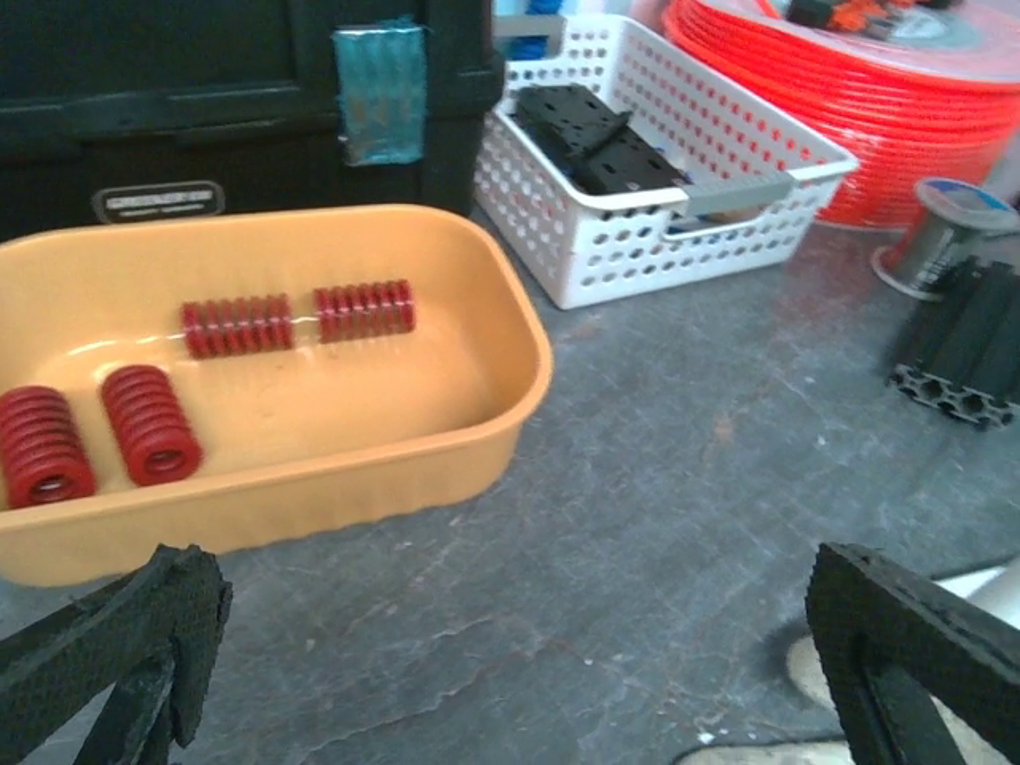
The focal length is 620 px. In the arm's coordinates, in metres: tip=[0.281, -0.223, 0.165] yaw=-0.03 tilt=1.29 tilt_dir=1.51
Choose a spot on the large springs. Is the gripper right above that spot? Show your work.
Large springs: pixel (150, 424)
Where the gripper would land: below the image
Offset right in the image ~ -0.153 m
Offset up in the image ~ 0.137 m
Image right, in the arm's axes = (cos(yaw), sin(yaw)) = (cos(-0.03), sin(-0.03)) = (1.000, -0.030)
Image up, in the arm's axes = (-sin(yaw), cos(yaw)) = (0.030, 1.000)
Move = offset right * image right + offset up * image up = -0.153 * (1.000, -0.030) + 0.137 * (0.030, 1.000) = (-0.149, 0.142) m
New position = tip + move = (0.281, -0.223) + (-0.149, 0.142) = (0.132, -0.081) m
Distance to move = sqrt((-0.149)**2 + 0.142**2) = 0.206 m
Lined up (within 0.02 m)? 0.206 >= 0.02, so no
